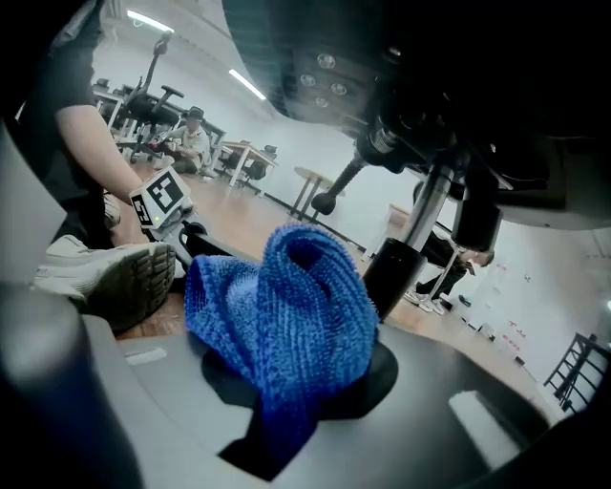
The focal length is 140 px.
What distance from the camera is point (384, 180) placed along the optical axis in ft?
7.86

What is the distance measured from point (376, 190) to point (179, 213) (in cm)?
288.7

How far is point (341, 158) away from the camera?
268.0cm

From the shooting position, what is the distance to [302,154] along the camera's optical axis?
9.758 feet

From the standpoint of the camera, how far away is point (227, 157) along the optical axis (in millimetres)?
3063

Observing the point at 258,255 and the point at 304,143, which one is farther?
the point at 304,143

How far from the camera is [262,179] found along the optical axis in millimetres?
3255

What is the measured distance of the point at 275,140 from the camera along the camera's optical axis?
10.573 feet

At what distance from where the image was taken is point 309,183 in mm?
2671

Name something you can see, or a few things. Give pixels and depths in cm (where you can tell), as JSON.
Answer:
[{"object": "blue cloth", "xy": [286, 316]}, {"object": "black central column", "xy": [396, 271], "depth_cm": 12.2}]

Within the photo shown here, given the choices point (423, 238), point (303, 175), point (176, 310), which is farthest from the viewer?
point (303, 175)

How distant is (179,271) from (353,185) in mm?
2867

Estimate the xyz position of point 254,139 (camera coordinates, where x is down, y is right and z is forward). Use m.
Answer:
(-2.756, -1.312, 3.443)

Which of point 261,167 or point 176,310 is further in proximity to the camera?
point 261,167

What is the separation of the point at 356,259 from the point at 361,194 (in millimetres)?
1509

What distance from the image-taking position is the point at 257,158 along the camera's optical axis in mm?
2710

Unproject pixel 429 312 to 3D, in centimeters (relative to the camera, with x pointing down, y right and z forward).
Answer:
(61.0, 105.4, 88.7)

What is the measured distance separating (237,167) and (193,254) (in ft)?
8.33
